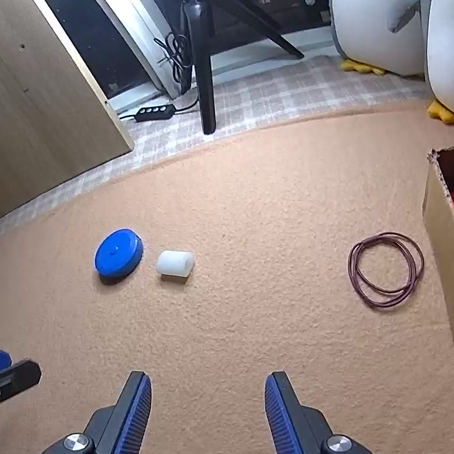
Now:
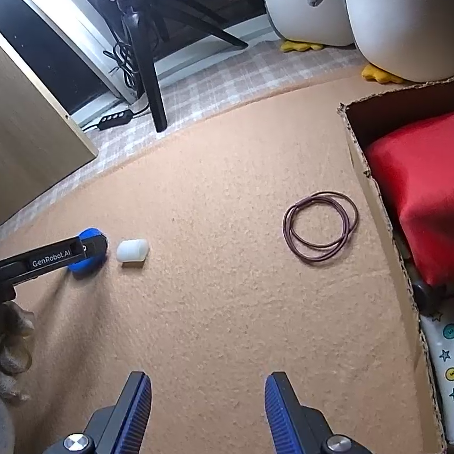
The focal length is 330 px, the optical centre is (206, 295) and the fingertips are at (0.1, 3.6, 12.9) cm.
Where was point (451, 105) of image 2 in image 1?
out of view
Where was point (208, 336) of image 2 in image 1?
[260, 371]
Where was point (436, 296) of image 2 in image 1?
out of view
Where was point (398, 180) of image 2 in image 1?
out of view
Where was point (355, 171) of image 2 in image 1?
[425, 216]
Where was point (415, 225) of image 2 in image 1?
out of view
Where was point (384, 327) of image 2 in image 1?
[440, 382]
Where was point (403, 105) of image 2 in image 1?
out of view
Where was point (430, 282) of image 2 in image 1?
out of view
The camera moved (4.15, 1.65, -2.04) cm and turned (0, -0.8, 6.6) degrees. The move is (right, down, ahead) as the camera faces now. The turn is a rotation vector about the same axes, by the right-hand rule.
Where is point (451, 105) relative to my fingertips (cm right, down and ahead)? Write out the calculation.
Match in image 1: out of view, so can't triangulate
Estimated depth ~ 14.7 cm
Right of the camera ~ 16.5 cm
Down from the camera ~ -12.8 cm
Offset = (right, down, depth) - fingertips = (16.5, -12.8, 14.7) - (0.1, 3.6, 12.9) = (16.4, -16.4, 1.8) cm
Between the fingers? no
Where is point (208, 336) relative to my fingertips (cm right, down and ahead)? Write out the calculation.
Match in image 1: (260, 371)
Lens distortion: small
Without the rotation = (260, 371) rotated by (0, 0.8, -6.6) degrees = (273, 364)
Shift in x = 273 - 208 = 65 px
Pixels from centre = 273 - 206 = 67 px
Depth = (focal length * move right - pixels from centre * move ahead) / shift = (330 * 4.15 - 67 * (-2.04)) / 65 = (1369.5 - (-136.68)) / 65 = 1506.18 / 65 = 23.2 cm
Right of the camera = (x - centre x) * depth / focal length = (208 - 206) * 23.2 / 330 = 0.1 cm
Down from the camera = (y - centre y) * depth / focal length = (336 - 295) * 23.2 / 330 = 2.9 cm
Offset = (right, down, depth) - fingertips = (0.1, 2.9, 23.2) - (0.1, 3.6, 12.9) = (0.0, -0.7, 10.3) cm
Between the fingers? no
